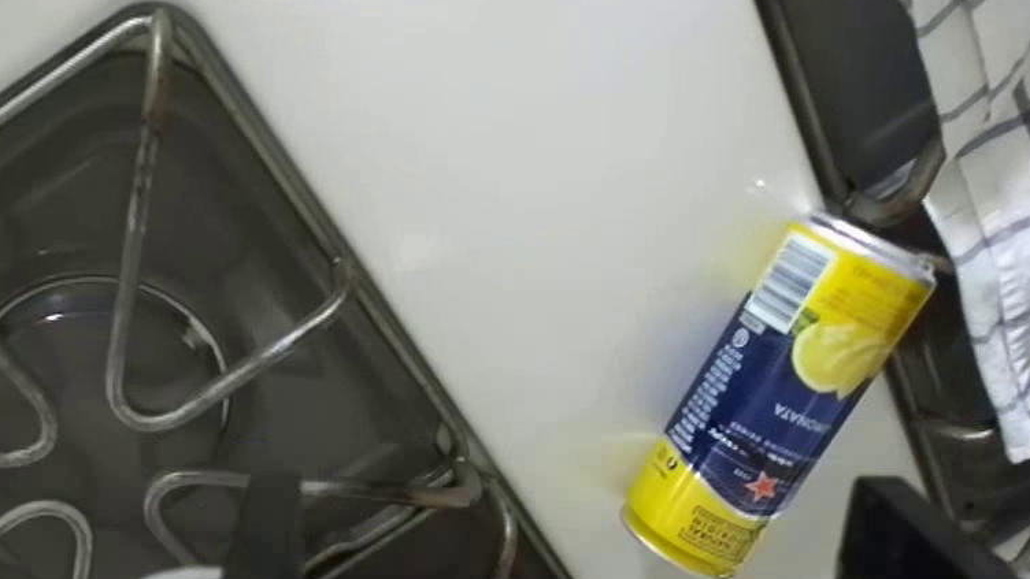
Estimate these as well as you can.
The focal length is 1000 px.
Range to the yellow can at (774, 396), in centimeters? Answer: 38.0cm
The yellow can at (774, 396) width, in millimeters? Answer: 56mm
